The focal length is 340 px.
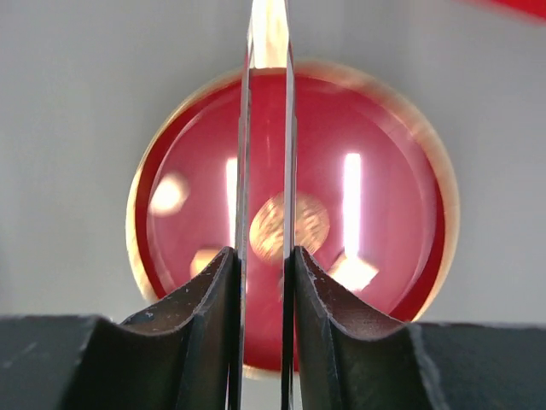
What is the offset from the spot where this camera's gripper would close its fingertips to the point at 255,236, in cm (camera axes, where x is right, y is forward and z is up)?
(-1.4, 18.9, -0.8)

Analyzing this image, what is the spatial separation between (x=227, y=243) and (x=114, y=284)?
0.133 meters

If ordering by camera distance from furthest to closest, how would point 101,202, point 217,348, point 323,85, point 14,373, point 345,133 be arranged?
point 101,202 > point 345,133 > point 323,85 > point 217,348 > point 14,373

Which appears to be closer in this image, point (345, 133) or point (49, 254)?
point (345, 133)

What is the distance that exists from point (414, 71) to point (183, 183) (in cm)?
24.1

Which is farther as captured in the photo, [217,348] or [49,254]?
[49,254]

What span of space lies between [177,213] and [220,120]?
0.101 meters

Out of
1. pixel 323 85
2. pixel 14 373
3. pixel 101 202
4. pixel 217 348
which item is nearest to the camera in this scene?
pixel 14 373

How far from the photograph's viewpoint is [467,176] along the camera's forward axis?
1.060 feet

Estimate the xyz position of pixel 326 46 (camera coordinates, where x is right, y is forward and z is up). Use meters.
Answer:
(0.049, 0.302, 0.146)

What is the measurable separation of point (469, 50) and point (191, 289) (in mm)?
332

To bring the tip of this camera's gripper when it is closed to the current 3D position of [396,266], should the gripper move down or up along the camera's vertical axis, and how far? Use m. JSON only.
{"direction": "down", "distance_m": 0.040}

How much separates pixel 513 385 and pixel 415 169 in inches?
12.34

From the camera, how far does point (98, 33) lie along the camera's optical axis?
0.305 metres

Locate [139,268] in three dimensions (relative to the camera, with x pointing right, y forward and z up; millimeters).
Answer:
(-133, 332, -60)

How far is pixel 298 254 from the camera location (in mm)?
131

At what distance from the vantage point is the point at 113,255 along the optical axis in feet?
1.147

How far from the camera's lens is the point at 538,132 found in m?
0.313

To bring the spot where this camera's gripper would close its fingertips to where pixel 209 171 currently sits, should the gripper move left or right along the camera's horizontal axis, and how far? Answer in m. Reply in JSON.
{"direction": "left", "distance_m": 0.058}

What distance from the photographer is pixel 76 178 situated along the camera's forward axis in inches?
13.13

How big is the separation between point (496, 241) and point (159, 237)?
0.342m

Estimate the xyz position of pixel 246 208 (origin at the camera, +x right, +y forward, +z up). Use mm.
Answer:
(-26, 328, -1)

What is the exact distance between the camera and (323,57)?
0.998ft

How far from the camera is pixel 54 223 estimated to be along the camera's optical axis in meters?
0.344

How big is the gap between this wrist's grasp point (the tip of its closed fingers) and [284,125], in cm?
18.8

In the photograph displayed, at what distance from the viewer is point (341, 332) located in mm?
60

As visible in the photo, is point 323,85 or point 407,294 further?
point 407,294
